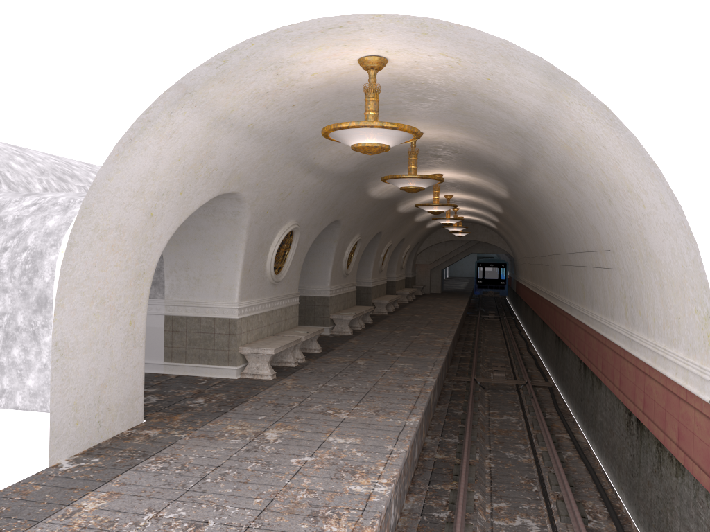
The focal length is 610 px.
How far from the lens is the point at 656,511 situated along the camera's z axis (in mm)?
6382

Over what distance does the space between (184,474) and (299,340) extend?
18.7 ft

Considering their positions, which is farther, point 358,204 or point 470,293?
point 470,293

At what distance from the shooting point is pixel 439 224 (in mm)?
31228

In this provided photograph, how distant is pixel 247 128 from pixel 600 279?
537 centimetres

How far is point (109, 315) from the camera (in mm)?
6507

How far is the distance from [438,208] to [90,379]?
957 centimetres

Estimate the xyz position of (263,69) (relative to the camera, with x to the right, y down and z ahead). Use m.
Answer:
(-0.88, -1.90, 5.94)

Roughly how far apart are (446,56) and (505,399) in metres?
9.93

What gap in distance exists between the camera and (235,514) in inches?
187

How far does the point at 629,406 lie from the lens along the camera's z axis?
7211 millimetres

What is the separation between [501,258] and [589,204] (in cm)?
4963

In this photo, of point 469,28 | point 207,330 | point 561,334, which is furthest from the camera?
point 561,334

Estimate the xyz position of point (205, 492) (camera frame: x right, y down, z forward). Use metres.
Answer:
(-1.26, 1.91, 5.17)

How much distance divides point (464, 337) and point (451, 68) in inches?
734

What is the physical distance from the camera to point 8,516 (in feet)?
15.2

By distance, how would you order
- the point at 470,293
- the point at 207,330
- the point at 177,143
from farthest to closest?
1. the point at 470,293
2. the point at 207,330
3. the point at 177,143

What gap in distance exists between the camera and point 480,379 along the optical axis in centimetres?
1517

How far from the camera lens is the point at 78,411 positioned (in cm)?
608

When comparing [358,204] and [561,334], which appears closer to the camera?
[561,334]

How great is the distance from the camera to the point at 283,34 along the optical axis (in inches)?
210

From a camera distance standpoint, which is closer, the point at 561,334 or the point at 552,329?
the point at 561,334

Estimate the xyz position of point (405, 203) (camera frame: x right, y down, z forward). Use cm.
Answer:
(153, -191, 1867)
